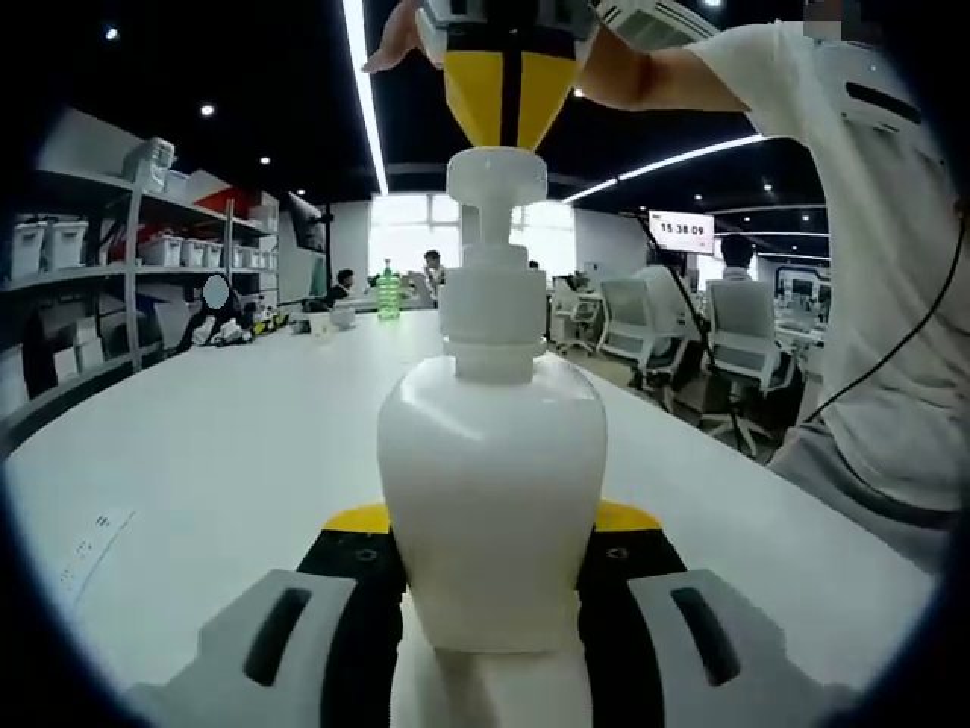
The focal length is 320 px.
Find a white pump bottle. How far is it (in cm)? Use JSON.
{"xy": [493, 431], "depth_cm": 7.3}
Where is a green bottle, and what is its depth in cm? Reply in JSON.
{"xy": [388, 287], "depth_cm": 137.9}
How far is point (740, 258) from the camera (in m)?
1.226
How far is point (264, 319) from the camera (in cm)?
114.5
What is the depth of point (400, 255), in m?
5.857
